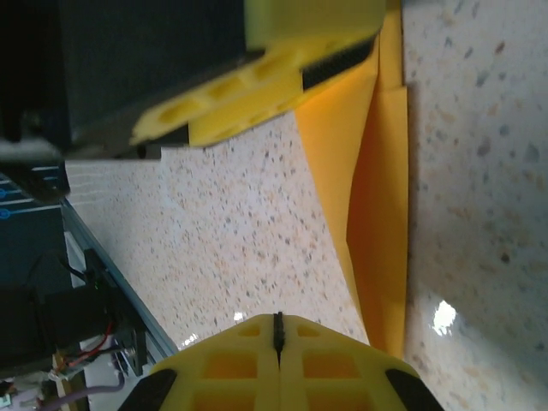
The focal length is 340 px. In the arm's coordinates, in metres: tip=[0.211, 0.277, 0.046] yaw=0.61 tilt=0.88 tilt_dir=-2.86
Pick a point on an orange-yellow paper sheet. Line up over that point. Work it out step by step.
Orange-yellow paper sheet: pixel (353, 124)
Spot straight below the gripper: (356, 295)
Error right in the image ≈ -0.004 m
Error up in the image ≈ 0.058 m
Image right, in the arm's axes = (cos(yaw), sin(yaw)) = (cos(0.61), sin(0.61)) = (0.820, 0.573)
Image up, in the arm's axes = (-sin(yaw), cos(yaw)) = (-0.573, 0.820)
Move = error right × image right + error up × image up = -0.004 × (0.820, 0.573) + 0.058 × (-0.573, 0.820) = (-0.037, 0.045) m
Goal = tip + move = (0.211, 0.277) + (-0.037, 0.045) = (0.174, 0.322) m
Length of the move = √((-0.037)² + 0.045²) = 0.058 m
Already lined up (within 0.02 m)? 0.058 ≥ 0.02, so no
